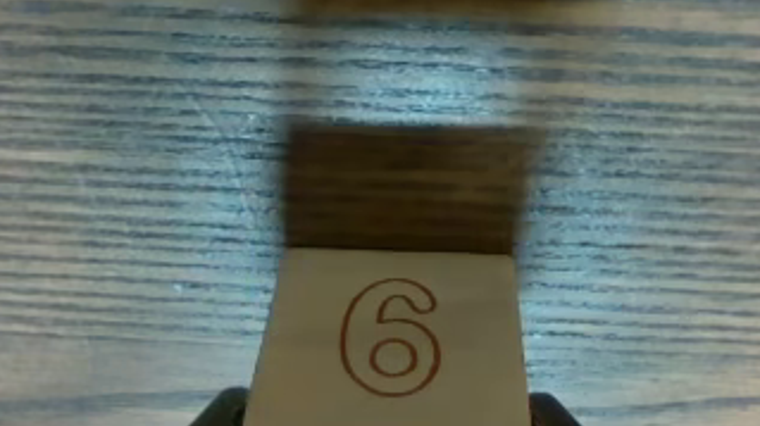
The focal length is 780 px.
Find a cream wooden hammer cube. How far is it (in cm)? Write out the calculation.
Position in the image: (389, 408)
Endpoints: (246, 412), (527, 420)
Size in the image = sqrt((527 - 246)**2 + (420 - 412)**2) = 281 px
Physical size ~ 3.0 cm
Distance from the camera = focal length * physical size / size in the image = 780 * 3.0 / 281 = 8.3 cm
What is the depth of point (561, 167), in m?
0.095
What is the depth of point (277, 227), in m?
0.103
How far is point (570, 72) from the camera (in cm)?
8.7
